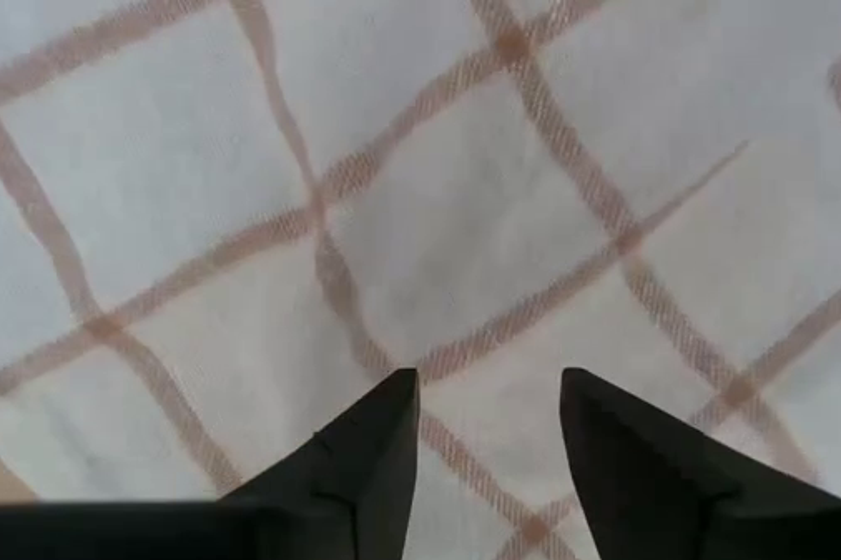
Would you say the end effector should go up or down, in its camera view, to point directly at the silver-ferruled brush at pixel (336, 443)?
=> not in frame
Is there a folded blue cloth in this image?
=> no
